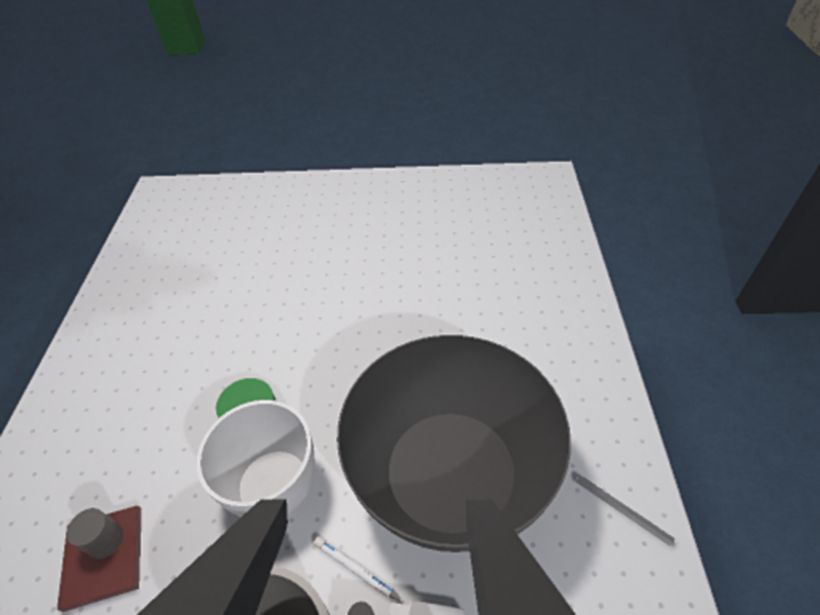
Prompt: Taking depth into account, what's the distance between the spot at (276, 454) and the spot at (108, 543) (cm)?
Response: 14.5

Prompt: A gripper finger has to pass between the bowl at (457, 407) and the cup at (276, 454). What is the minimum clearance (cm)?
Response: 2.4

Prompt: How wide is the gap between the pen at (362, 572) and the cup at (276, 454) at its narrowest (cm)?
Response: 3.0

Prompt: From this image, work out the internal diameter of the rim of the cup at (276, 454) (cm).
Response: 8.4

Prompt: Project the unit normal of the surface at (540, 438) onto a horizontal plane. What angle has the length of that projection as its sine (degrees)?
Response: 65

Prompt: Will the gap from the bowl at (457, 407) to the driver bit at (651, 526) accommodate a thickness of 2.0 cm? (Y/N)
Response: Y

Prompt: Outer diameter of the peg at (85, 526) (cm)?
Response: 2.9

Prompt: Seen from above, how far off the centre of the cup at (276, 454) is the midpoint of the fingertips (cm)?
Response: 19.5

